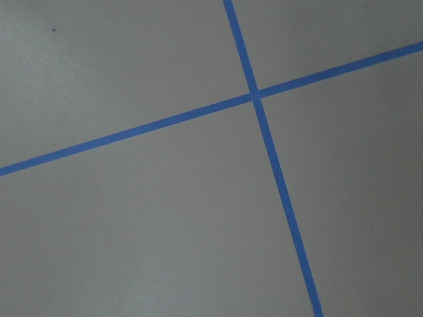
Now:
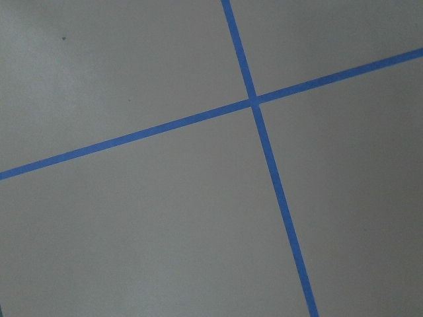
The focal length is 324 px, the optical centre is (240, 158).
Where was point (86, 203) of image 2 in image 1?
[81, 203]
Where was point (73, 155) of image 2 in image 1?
[67, 153]
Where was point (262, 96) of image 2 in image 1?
[263, 90]
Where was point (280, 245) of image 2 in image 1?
[283, 244]
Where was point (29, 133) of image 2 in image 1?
[19, 130]
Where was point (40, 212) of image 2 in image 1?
[33, 213]
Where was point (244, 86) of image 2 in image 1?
[245, 80]
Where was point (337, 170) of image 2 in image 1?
[341, 167]
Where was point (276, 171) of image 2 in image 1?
[279, 168]
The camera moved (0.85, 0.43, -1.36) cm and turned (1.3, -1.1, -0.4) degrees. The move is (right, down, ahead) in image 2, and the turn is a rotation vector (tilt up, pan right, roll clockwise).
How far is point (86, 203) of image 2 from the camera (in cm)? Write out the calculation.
Match in image 1: (81, 203)
Lens distortion: small
Corrected for the turn = (81, 203) rotated by (-1.3, 1.1, 0.4) degrees = (88, 209)
Shift in y = 209 - 203 = 6 px, too small to triangulate
Depth: about 40.1 cm
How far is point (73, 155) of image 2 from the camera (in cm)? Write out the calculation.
Match in image 1: (67, 153)
Lens distortion: small
Corrected for the turn = (67, 153) rotated by (-1.3, 1.1, 0.4) degrees = (75, 159)
Shift in y = 159 - 155 = 4 px, too small to triangulate
Depth: about 40.5 cm
